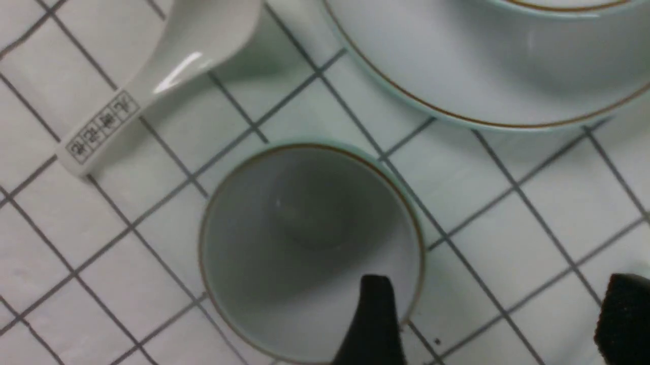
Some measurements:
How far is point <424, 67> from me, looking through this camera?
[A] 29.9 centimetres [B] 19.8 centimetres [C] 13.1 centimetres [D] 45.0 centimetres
[B] 19.8 centimetres

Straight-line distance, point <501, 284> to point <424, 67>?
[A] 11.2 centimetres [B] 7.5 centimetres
[A] 11.2 centimetres

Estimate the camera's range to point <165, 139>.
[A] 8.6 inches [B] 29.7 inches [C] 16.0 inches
[A] 8.6 inches

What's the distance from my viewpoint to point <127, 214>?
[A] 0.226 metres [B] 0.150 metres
[A] 0.226 metres

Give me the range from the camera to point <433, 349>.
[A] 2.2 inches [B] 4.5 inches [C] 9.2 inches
[C] 9.2 inches

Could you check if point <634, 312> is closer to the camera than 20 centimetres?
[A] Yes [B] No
[A] Yes

